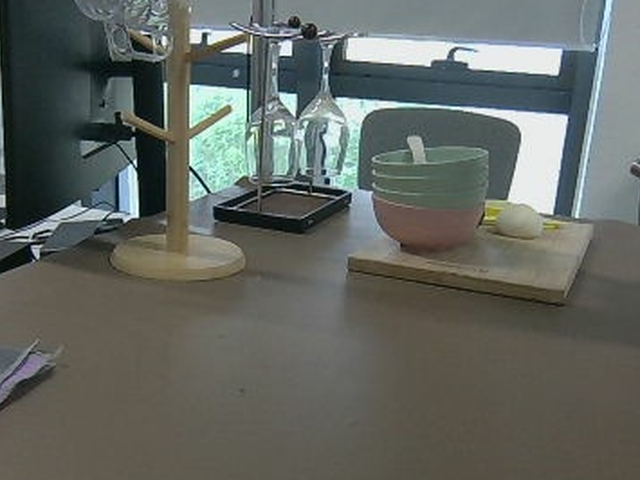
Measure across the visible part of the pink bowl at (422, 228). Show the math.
Physical size ≈ 10.7 cm
Edges: (379, 220), (474, 228)
Size in the image = √((474 − 379)² + (228 − 220)²) = 95 px
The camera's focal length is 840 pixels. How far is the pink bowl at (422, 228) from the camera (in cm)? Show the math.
Distance = focal length × physical size ÷ size in the image = 840 × 10.7 ÷ 95 = 94.6 cm
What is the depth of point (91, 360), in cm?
66.9
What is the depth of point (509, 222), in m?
1.045
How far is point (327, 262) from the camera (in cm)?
95.4
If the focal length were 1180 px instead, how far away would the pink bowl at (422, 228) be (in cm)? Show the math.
Distance = focal length × physical size ÷ size in the image = 1180 × 10.7 ÷ 95 = 132.9 cm
